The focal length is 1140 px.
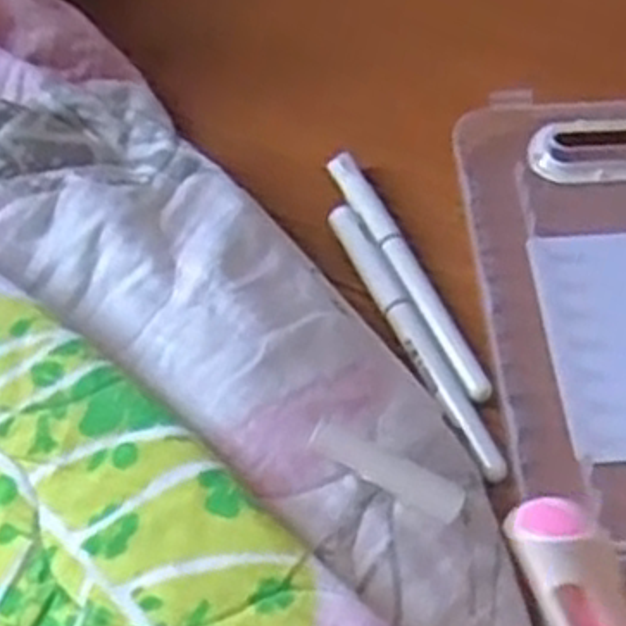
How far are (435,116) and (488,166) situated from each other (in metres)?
0.049

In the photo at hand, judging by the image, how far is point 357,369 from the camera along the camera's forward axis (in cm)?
41.0

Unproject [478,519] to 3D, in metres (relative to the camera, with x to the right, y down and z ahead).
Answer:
(0.056, 0.070, 0.386)

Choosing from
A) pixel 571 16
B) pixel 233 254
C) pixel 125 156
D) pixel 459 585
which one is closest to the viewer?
pixel 459 585

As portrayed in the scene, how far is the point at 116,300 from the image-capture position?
418 mm

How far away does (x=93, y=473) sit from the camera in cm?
35.0

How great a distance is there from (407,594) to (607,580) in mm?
184

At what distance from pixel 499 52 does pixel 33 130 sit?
0.768 feet

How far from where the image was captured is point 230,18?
57.0 centimetres

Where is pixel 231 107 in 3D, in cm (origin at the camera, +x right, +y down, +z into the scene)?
(-3.8, -9.7, 54.3)

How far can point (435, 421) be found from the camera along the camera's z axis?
1.358 ft

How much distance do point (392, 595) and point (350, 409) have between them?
6.6cm

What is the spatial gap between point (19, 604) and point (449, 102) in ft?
1.018

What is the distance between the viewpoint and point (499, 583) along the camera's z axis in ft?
1.220

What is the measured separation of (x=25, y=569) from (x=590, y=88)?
1.162 ft

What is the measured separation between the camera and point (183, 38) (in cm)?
56.5

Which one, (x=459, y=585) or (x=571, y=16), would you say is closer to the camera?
(x=459, y=585)

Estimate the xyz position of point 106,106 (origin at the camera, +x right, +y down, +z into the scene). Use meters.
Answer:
(-0.085, -0.086, 0.480)

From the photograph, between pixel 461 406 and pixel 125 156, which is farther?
pixel 125 156

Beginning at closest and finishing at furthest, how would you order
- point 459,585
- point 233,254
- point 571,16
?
point 459,585 < point 233,254 < point 571,16

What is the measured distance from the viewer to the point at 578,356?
17.56 inches

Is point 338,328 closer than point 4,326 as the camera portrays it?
No

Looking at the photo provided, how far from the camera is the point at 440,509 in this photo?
37.0cm
